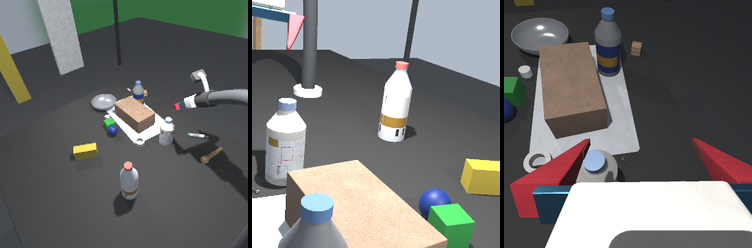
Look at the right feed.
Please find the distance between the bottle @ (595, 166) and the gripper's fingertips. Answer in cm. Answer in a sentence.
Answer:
The distance separating the bottle @ (595, 166) from the fingertips is 10.3 centimetres.
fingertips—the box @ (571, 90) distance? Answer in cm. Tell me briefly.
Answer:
Distance from the fingertips to the box @ (571, 90): 27.4 centimetres.
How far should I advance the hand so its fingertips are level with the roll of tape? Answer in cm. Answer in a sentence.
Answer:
The fingertips would draw even with the roll of tape after a forward move of 17.8 centimetres.
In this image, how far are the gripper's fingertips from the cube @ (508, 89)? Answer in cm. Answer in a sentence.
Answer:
The cube @ (508, 89) sits 39.5 centimetres from the gripper's fingertips.
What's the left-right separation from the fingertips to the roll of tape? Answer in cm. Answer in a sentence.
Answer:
The left-right offset of the roll of tape with respect to the end effector is 21.5 centimetres to the left.
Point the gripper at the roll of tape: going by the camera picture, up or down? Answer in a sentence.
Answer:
In image space, the end effector points at the roll of tape after moving down.
